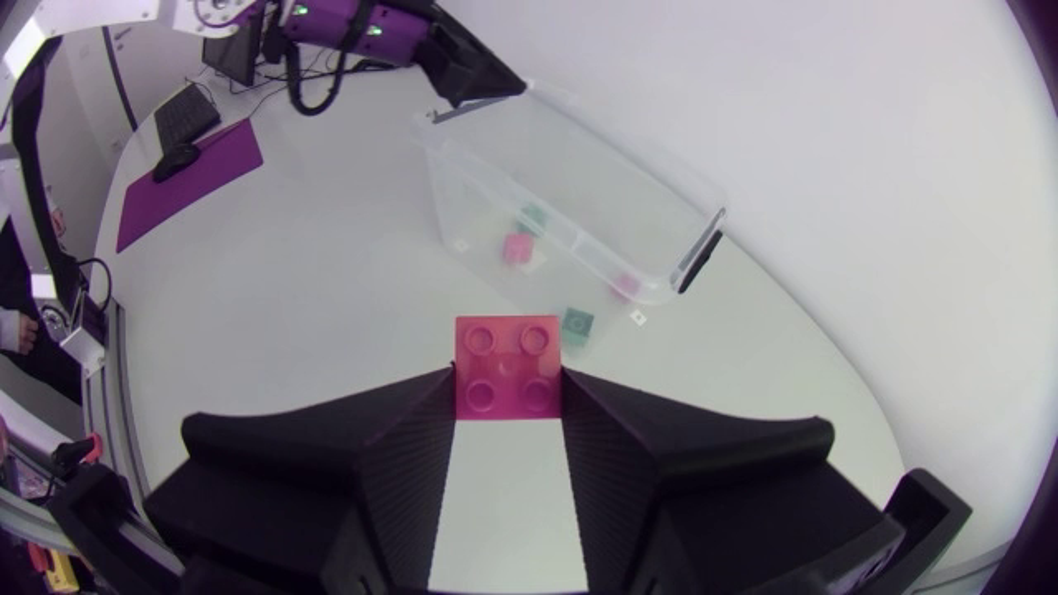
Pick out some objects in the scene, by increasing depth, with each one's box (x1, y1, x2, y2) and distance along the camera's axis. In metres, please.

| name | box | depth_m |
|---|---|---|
| green toy brick | [562, 307, 593, 347] | 0.373 |
| clear plastic box | [415, 86, 726, 337] | 0.490 |

